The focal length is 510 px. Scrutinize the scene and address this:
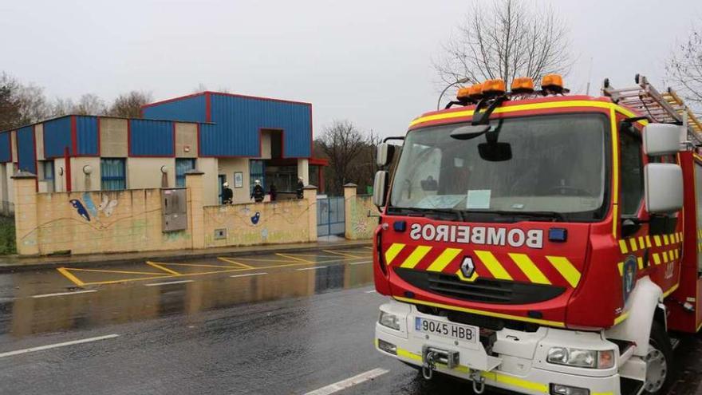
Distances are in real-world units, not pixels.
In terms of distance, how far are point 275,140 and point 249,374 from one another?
26.6 m

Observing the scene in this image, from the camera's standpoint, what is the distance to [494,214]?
396cm

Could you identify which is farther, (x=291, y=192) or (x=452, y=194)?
(x=291, y=192)

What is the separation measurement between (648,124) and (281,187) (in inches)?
1131

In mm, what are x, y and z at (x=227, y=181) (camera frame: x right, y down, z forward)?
(-6785, -878, 28031)

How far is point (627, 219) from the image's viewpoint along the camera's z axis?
3.76 meters

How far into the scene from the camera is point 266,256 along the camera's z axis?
16.9 meters

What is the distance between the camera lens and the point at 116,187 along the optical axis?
22.9m

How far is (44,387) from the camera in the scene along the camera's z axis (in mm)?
4730

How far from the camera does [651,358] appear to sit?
4164mm

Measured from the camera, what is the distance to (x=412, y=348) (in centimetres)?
420

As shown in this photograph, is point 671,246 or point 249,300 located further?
point 249,300

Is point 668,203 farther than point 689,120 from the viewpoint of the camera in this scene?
No

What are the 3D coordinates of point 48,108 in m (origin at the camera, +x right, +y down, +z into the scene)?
(-36.25, -10.70, 60.97)

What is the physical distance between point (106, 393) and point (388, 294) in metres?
2.71

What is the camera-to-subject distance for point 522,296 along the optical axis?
12.2ft

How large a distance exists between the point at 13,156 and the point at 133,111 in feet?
109

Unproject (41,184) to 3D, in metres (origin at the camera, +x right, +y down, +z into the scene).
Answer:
(-14.27, -0.59, 23.44)

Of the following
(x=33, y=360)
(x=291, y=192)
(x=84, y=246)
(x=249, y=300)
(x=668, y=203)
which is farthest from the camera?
(x=291, y=192)

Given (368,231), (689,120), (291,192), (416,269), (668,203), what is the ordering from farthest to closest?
(291,192), (368,231), (689,120), (416,269), (668,203)

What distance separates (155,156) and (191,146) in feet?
6.73

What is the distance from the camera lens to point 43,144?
76.7 feet

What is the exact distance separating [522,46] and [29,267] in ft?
65.3
